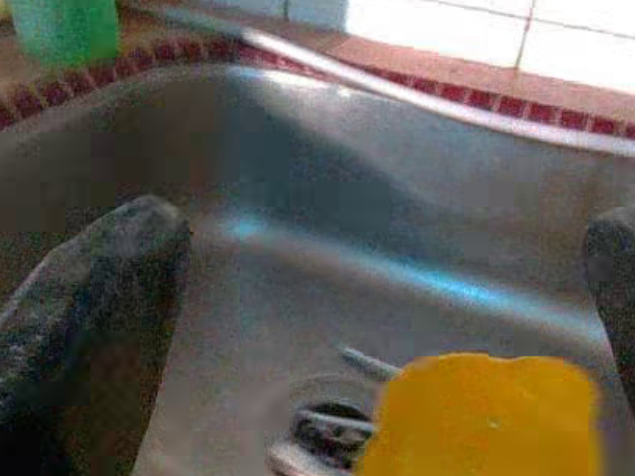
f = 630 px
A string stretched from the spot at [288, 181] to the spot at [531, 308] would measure 19 cm.
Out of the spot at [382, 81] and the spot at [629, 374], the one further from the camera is the spot at [382, 81].
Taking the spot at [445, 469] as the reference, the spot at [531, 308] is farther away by 12 cm.
